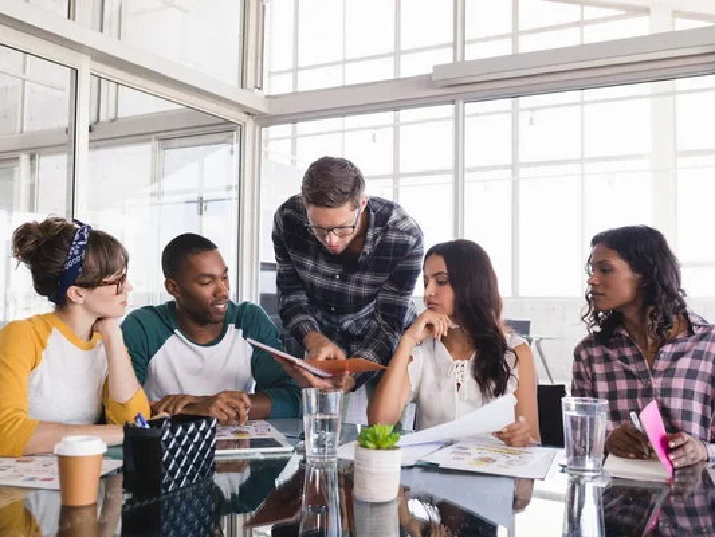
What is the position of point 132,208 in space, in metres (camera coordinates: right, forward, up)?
(-1.07, 3.33, 0.28)

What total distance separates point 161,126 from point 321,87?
3.04 feet

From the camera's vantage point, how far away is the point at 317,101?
153 inches

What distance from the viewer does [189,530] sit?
0.93 meters

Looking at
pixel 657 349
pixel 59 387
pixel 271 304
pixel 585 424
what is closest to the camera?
pixel 585 424

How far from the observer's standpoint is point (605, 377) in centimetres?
205

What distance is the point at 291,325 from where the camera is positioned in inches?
93.1

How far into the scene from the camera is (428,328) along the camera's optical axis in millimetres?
2037

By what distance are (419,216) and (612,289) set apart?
178 cm

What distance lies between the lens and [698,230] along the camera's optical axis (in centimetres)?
319

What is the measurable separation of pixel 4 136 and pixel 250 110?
1494 millimetres

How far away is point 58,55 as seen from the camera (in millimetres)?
2941

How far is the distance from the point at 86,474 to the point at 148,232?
8.26 feet

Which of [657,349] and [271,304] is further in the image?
[271,304]

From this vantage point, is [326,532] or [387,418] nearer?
[326,532]

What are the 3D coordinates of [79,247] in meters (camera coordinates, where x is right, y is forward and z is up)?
(-0.67, 1.70, 0.05)

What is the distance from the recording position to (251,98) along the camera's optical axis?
394 centimetres

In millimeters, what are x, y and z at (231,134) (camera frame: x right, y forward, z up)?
(-728, 4061, 771)

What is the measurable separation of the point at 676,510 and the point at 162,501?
2.58 feet

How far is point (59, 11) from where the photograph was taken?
2929 millimetres

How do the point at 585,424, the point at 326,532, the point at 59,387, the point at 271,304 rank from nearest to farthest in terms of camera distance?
1. the point at 326,532
2. the point at 585,424
3. the point at 59,387
4. the point at 271,304

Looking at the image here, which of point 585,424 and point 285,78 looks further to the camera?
point 285,78

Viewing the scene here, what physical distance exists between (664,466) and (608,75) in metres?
2.33
